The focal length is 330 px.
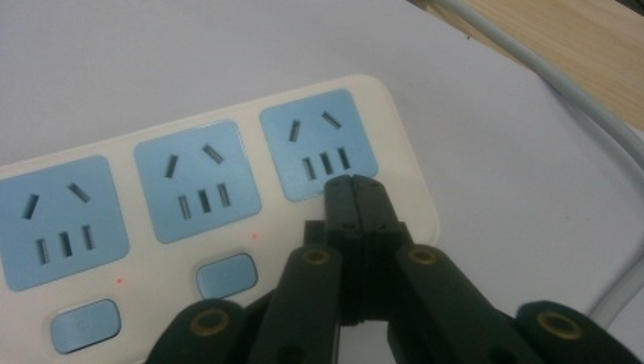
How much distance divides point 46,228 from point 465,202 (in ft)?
0.510

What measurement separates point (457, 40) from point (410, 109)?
1.84 inches

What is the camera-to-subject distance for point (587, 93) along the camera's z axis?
0.519ft

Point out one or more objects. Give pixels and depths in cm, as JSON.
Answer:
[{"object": "end socket", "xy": [319, 144], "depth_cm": 11.3}, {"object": "power strip", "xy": [205, 199], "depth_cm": 10.5}]

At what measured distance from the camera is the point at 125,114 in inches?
5.35

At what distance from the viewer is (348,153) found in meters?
0.114

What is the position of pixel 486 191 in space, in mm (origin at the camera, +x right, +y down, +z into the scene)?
(76, 5, 150)

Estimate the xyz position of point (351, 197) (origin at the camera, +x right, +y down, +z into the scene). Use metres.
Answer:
(0.008, 0.004, 0.086)

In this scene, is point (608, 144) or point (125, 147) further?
point (608, 144)

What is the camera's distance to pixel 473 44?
6.47 inches

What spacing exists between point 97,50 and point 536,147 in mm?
203

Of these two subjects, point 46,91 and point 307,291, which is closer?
point 307,291

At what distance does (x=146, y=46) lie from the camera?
14.2 cm

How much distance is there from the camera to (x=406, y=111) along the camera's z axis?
0.501 feet

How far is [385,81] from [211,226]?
102mm

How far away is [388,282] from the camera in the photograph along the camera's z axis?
0.258 feet

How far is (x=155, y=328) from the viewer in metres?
0.097

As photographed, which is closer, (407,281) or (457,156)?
(407,281)
